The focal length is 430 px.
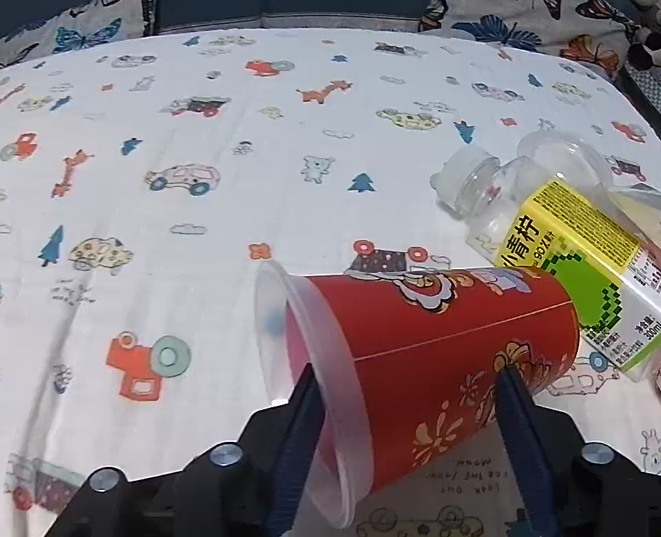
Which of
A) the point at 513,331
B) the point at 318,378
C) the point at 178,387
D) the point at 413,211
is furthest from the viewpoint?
the point at 413,211

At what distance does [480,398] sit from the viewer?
124mm

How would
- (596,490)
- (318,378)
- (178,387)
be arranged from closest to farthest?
(596,490) → (318,378) → (178,387)

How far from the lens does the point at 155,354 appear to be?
0.192m

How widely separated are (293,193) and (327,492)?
180mm

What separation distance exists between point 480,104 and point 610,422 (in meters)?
0.285

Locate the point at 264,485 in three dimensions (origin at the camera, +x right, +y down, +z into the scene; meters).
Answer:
(-0.014, 0.041, 0.075)

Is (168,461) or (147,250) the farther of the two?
(147,250)

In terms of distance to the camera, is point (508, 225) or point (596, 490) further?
point (508, 225)

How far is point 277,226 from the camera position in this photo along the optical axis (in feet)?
0.797

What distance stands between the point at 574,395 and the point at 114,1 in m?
1.302

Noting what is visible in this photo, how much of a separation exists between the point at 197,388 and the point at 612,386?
209 millimetres

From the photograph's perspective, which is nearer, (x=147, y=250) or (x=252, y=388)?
(x=252, y=388)

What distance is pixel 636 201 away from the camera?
0.153 m

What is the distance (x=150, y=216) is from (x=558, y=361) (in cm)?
23.4

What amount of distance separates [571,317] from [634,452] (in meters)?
0.093

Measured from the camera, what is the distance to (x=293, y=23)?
103.1 cm

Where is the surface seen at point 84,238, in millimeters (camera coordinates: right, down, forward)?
(-155, -18, 235)

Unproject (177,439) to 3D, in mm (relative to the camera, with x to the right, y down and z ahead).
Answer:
(-69, 73, 168)

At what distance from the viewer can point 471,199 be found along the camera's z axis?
225 mm

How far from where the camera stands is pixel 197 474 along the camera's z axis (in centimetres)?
7.4

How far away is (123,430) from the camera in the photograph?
0.169 meters

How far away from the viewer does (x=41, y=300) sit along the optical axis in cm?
20.8
